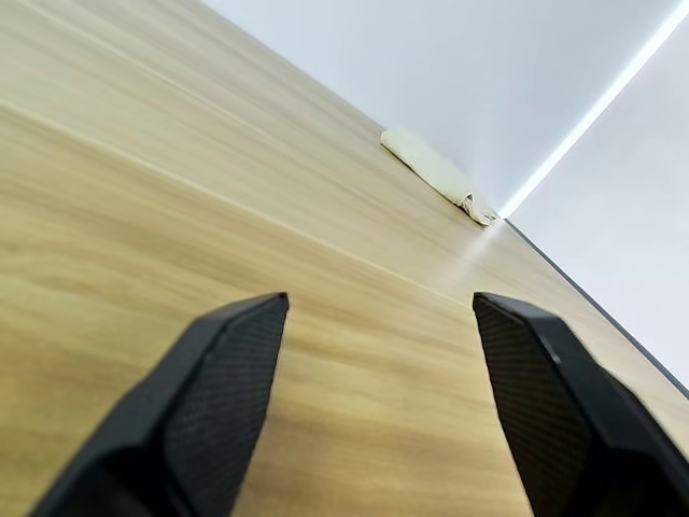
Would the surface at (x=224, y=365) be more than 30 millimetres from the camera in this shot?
Yes.
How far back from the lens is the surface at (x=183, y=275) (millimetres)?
Somewhere near 121 millimetres.
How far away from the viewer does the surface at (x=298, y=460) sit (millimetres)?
The depth is 99 millimetres.
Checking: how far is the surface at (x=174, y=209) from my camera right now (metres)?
Close to 0.144 metres.
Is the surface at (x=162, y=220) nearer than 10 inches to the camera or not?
Yes.
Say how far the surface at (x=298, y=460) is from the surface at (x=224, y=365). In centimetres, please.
Straight line: 5.1 centimetres.
